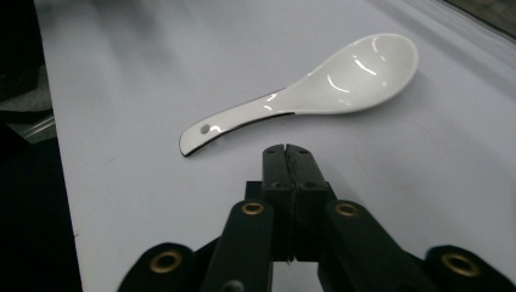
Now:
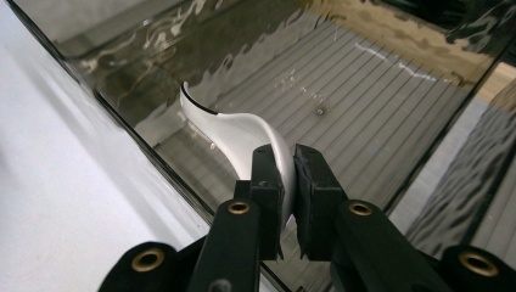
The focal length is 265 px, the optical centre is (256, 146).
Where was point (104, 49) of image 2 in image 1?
out of view
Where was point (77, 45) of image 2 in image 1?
out of view
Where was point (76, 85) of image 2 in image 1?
out of view
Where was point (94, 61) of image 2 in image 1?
out of view
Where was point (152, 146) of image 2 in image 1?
out of view
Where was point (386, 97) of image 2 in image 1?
out of view
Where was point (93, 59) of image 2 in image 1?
out of view
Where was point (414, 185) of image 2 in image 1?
out of view
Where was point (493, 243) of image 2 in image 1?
out of view
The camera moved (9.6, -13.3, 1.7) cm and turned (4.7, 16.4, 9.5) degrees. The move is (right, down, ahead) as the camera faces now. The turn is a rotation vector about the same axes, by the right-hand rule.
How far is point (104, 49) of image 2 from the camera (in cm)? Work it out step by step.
Same point in image 1: out of view, so can't triangulate
Depth by eye ≈ 15.9 cm
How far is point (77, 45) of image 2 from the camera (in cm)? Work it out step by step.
Same point in image 1: out of view, so can't triangulate
Depth by eye ≈ 27.4 cm
